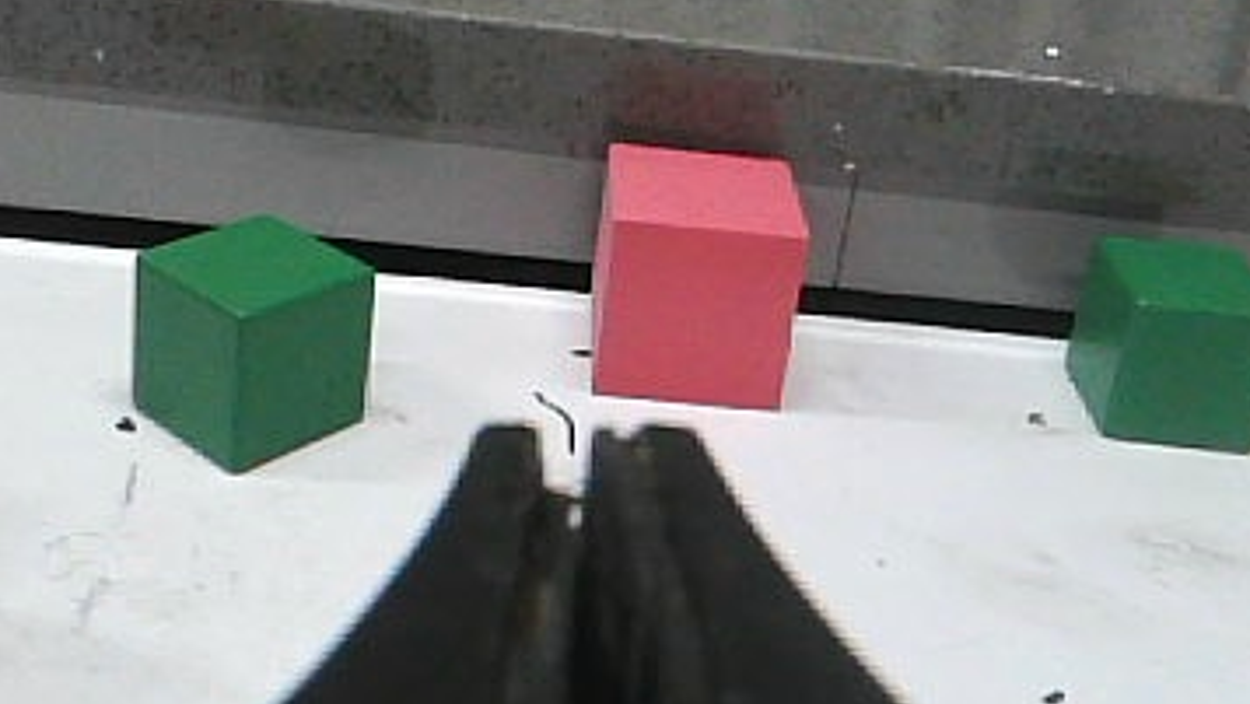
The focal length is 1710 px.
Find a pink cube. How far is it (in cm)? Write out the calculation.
Position in the image: (698, 278)
Edge pixels: (686, 400), (711, 153)
Size in the image = √((711 - 686)² + (400 - 153)²) = 248 px
Physical size ≈ 8.0 cm
Distance from the camera = focal length · physical size / size in the image = 1710 · 8.0 / 248 = 55.2 cm
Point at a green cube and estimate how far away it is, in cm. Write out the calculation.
Position in the image: (1178, 344)
Edge pixels: (1166, 442), (1191, 240)
Size in the image = √((1191 - 1166)² + (442 - 240)²) = 204 px
Physical size ≈ 6.7 cm
Distance from the camera = focal length · physical size / size in the image = 1710 · 6.7 / 204 = 56.2 cm
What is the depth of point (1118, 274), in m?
0.54
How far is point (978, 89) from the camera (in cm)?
56.5
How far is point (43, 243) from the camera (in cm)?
58.2
